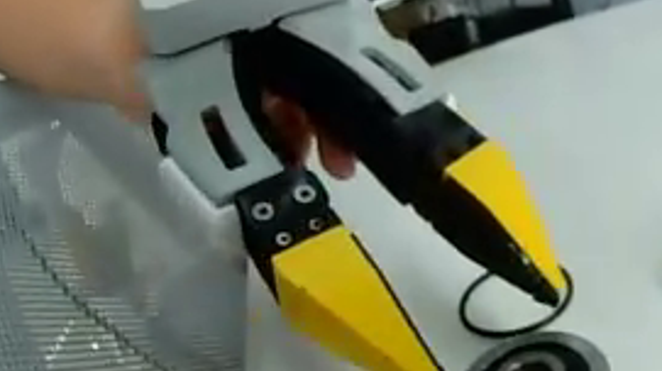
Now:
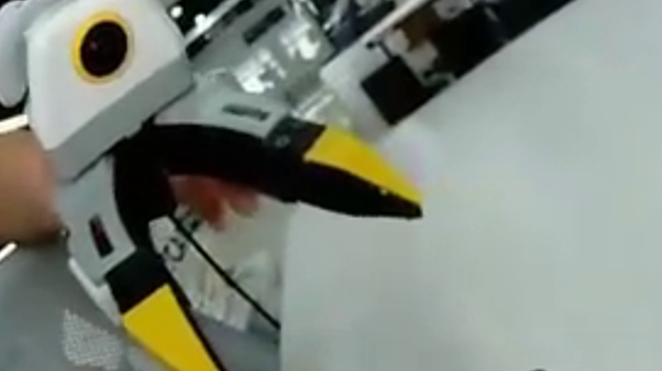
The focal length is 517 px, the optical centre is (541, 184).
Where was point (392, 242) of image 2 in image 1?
hidden
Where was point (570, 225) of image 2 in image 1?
[541, 167]
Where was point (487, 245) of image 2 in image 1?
hidden
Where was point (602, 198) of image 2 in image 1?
[570, 154]
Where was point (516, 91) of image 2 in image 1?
[503, 78]
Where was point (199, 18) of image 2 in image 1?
out of view
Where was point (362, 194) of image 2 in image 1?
moved
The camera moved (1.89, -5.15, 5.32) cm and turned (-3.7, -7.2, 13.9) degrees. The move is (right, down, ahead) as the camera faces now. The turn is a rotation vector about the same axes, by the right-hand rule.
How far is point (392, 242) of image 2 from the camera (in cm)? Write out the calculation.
Match in image 1: hidden, so can't triangulate
Estimated depth ≈ 32.4 cm
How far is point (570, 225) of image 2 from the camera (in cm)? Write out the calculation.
Match in image 1: (541, 167)
Lens distortion: small
With the camera's turn undone = (541, 167) rotated by (3.7, 7.2, -13.9) degrees = (598, 126)
Shift in y = 126 - 225 = -99 px
Pixels from centre = 126 - 184 = -58 px
Depth = (focal length × move down - pixels from centre × move ahead) / shift = (517 × (-5.15) - (-58) × 5.32) / (-99) = (-2662.55 - (-308.56)) / (-99) = -2353.99 / (-99) = 23.8 cm
